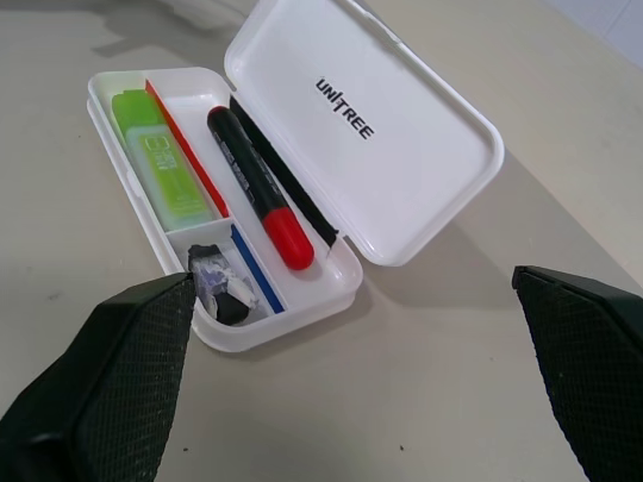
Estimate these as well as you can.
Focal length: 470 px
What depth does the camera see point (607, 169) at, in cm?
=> 46.6
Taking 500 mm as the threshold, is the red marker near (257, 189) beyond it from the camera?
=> nope
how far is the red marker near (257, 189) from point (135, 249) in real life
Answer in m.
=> 0.079
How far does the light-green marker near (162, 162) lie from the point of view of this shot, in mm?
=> 274
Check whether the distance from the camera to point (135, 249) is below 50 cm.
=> yep
